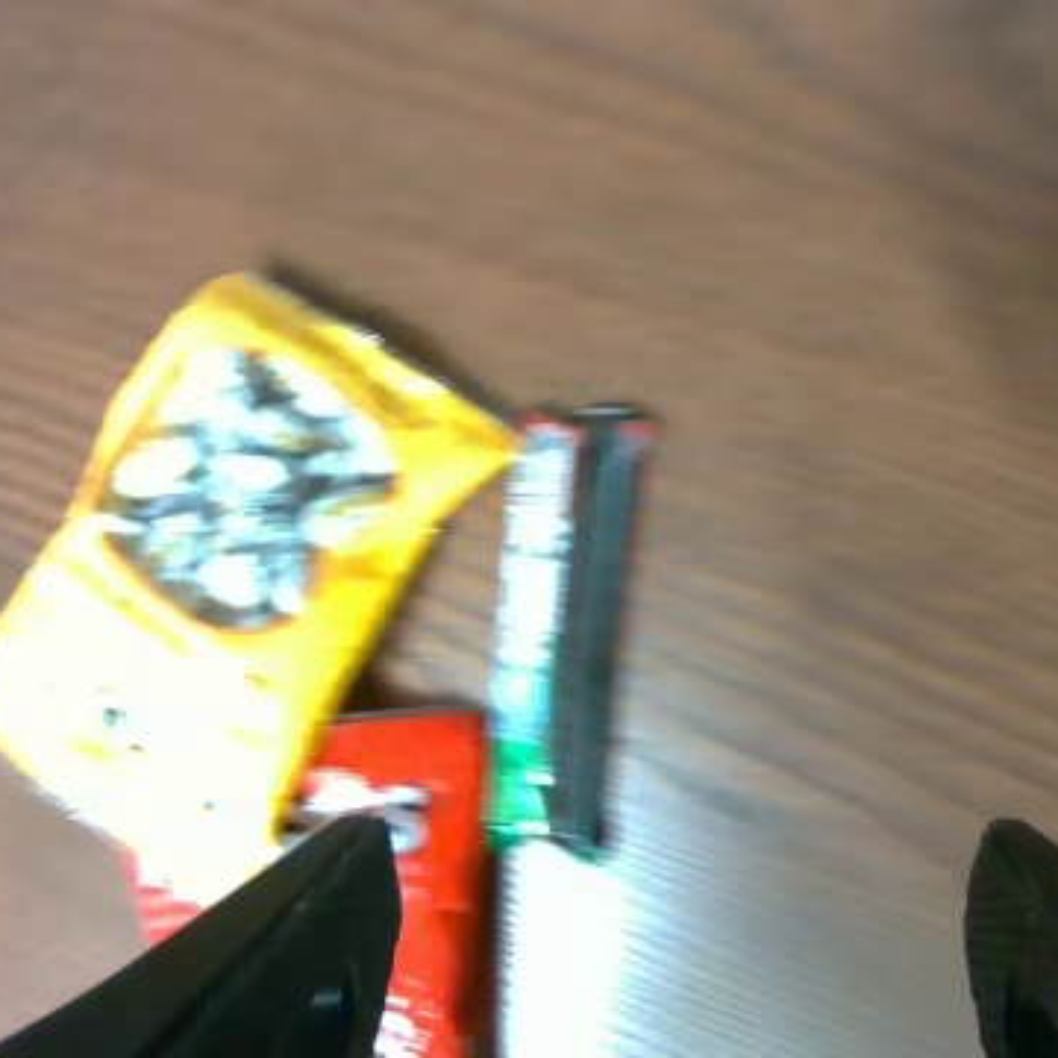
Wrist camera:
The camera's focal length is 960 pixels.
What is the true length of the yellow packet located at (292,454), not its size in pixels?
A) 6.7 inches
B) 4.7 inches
A
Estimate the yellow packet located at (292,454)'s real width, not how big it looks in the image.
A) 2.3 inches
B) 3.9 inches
B
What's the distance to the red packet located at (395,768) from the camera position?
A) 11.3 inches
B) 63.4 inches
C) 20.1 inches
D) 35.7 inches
A
